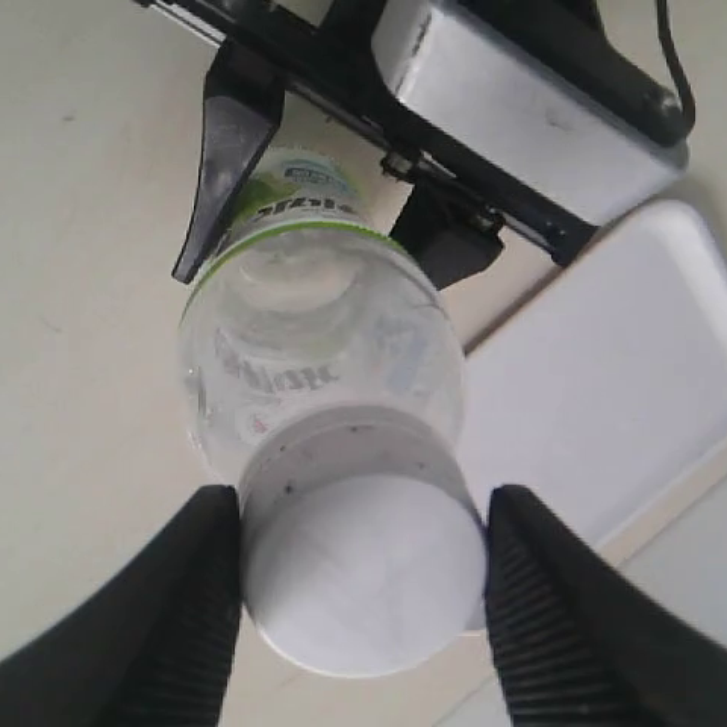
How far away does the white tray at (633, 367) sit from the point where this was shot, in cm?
44.3
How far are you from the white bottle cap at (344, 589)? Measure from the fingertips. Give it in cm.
3.5
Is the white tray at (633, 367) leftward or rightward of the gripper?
right
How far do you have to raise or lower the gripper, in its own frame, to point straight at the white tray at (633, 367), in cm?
9.9 down
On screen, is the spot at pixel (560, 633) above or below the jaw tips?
below
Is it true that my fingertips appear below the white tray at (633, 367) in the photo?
yes
